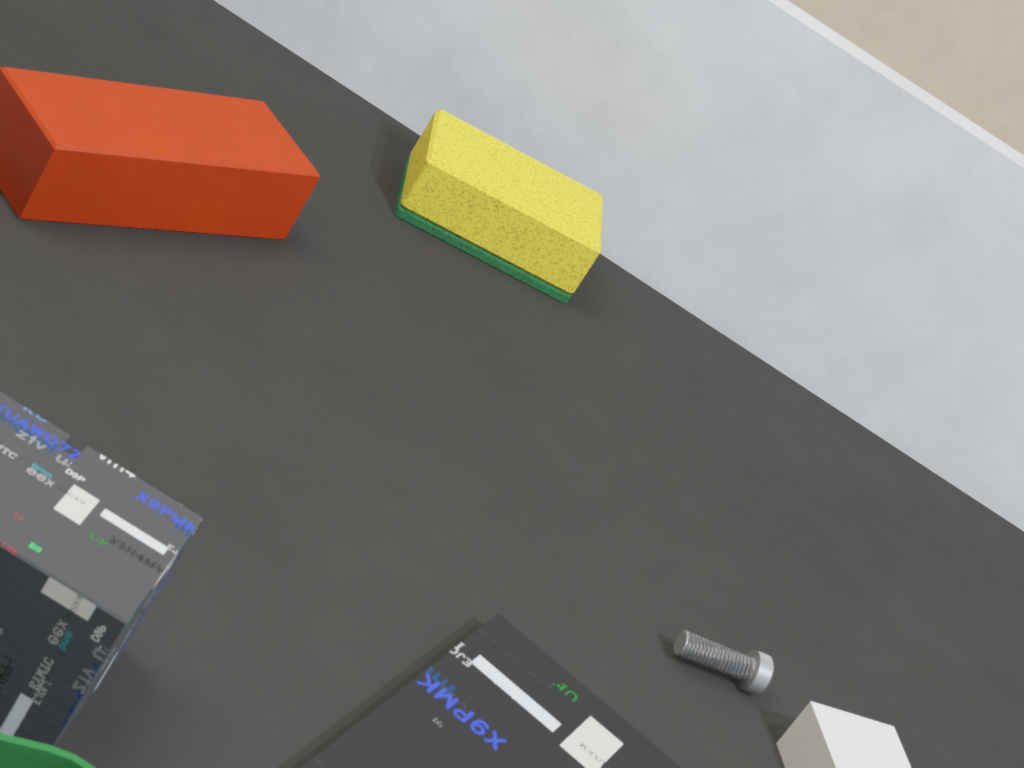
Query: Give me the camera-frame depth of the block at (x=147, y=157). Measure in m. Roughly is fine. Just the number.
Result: 1.05
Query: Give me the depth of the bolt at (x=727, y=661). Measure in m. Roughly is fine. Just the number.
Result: 1.02
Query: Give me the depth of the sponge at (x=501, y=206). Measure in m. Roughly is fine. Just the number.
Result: 1.22
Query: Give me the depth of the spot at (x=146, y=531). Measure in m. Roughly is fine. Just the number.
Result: 0.79
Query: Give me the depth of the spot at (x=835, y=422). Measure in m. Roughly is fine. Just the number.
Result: 1.30
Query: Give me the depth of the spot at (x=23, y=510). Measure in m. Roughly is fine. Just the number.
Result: 0.76
